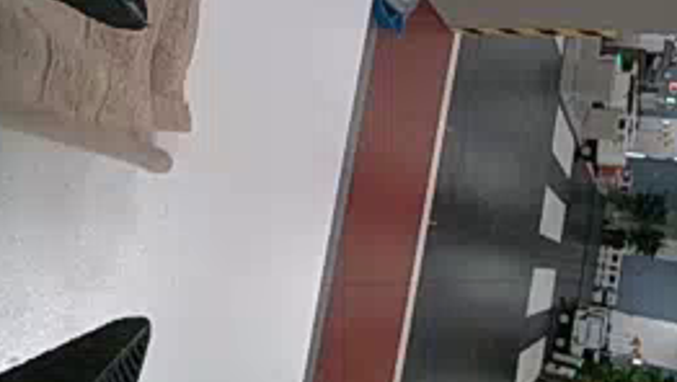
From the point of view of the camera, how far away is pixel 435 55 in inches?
109.16

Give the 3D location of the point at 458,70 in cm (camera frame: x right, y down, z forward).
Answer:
(70.2, -70.0, 320.4)

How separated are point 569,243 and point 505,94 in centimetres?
512.1

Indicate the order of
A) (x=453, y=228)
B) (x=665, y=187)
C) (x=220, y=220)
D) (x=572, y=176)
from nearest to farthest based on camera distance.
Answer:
(x=220, y=220)
(x=453, y=228)
(x=572, y=176)
(x=665, y=187)

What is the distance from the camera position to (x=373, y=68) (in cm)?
221.0

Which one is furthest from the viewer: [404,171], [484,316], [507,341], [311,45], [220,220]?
[507,341]

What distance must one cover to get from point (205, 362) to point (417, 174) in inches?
98.90

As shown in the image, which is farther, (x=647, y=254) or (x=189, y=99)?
(x=647, y=254)

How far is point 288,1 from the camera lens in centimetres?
33.4

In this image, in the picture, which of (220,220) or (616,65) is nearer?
(220,220)

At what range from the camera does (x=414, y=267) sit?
2.938m

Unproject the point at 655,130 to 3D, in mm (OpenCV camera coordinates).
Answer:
(6932, -1329, 11784)

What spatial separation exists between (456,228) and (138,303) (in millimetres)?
3374

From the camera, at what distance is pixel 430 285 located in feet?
10.650

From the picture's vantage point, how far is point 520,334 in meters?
5.986

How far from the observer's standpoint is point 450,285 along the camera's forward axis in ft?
11.849

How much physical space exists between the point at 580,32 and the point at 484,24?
444 mm

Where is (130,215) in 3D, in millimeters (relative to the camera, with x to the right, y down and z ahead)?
(-93, 11, 258)

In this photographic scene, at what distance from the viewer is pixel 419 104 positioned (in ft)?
8.781

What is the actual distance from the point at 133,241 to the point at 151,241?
0.010 m

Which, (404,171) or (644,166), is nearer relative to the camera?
(404,171)

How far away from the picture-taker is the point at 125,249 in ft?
0.845

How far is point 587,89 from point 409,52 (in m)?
4.927
